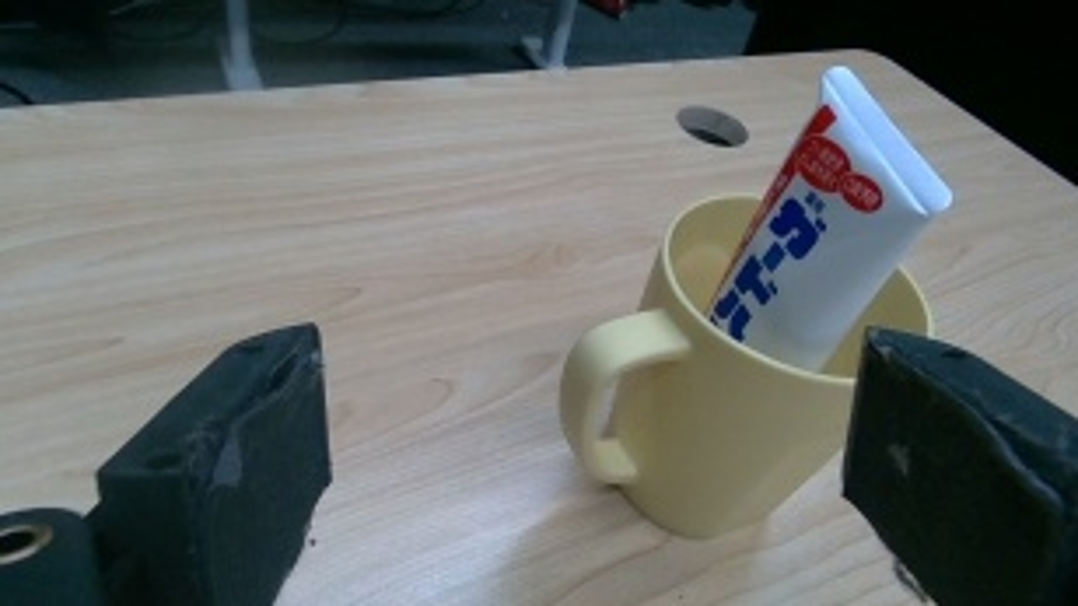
Compute the real length of the toothpaste tube near 855,194. Measure in millimetres. Answer in a sentence.
=> Physically, the toothpaste tube near 855,194 is about 68 millimetres in length.
Calculate the distance from the cup near 722,425 to the toothpaste tube near 855,194. Measure in millimetres. Answer in a sentence.
=> From the cup near 722,425 to the toothpaste tube near 855,194 it is 79 millimetres.
Which of the cup near 722,425 and the toothpaste tube near 855,194 is at the greater distance from the camera? Answer in a sentence.
=> Comparing how far the cup near 722,425 and the toothpaste tube near 855,194 are from the camera, the farther is the cup.
